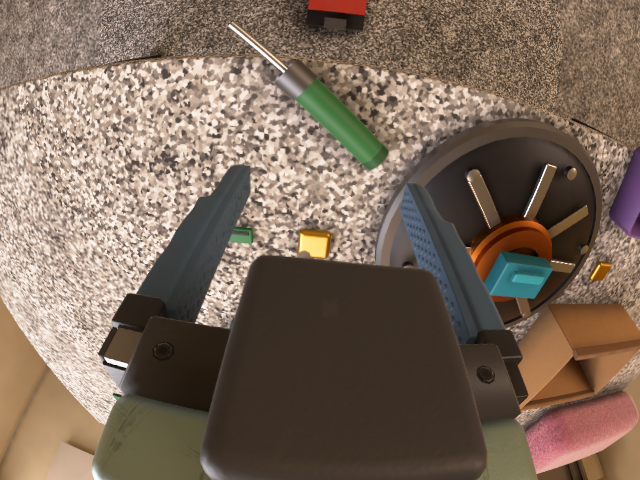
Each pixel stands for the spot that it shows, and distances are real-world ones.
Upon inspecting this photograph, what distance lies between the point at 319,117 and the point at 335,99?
18 millimetres

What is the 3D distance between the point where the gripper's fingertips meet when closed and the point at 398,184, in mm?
136

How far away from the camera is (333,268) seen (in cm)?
5.0

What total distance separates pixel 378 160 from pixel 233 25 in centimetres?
15.4

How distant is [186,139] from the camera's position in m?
0.26

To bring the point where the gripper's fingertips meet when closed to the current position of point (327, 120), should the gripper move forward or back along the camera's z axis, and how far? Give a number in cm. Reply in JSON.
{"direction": "forward", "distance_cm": 6.4}

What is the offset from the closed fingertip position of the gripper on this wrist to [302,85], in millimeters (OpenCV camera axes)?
(-16, -83, 46)

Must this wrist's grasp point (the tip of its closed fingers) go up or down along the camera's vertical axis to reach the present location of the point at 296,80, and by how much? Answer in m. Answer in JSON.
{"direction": "up", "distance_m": 0.086}

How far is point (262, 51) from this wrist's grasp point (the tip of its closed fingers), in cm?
12.6

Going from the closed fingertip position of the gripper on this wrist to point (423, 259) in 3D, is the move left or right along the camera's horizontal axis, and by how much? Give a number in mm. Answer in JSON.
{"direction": "right", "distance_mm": 38}

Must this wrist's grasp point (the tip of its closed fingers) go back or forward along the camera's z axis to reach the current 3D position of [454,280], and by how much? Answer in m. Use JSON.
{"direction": "back", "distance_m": 0.066}

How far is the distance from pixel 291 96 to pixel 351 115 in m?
0.05

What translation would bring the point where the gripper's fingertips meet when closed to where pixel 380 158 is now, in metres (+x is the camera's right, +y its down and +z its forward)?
(0.044, -0.037, 0.079)

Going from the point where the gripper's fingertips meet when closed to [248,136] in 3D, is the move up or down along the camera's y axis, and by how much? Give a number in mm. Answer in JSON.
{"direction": "up", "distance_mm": 61}

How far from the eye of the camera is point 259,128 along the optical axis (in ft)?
0.84

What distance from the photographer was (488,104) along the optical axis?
0.23m

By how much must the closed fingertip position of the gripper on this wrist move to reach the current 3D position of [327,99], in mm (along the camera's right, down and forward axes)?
(2, -76, 55)

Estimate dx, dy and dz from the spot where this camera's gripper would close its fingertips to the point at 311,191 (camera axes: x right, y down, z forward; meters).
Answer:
(-0.012, -0.017, 0.124)

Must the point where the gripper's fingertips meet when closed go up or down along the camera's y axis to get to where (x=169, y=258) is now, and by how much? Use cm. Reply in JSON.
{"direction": "down", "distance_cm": 3.3}

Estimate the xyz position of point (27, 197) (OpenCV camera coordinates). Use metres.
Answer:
(-0.384, -0.056, 0.297)
